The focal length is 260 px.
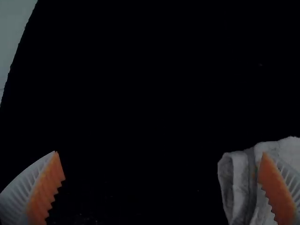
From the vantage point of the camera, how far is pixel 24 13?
1.195ft

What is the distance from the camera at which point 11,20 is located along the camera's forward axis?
14.19 inches

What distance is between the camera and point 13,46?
329mm

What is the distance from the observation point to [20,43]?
31.9cm

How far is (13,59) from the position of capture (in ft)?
1.038

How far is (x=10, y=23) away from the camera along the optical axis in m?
0.357

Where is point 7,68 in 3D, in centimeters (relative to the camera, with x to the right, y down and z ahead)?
(-23.1, -7.1, 30.9)

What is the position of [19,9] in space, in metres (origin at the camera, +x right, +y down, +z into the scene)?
(-0.277, -0.207, 0.374)

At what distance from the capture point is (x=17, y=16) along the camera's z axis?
364 mm

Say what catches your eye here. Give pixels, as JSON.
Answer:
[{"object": "towel", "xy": [241, 187]}]

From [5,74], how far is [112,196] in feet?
0.795

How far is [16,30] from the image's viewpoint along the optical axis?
34.5 cm
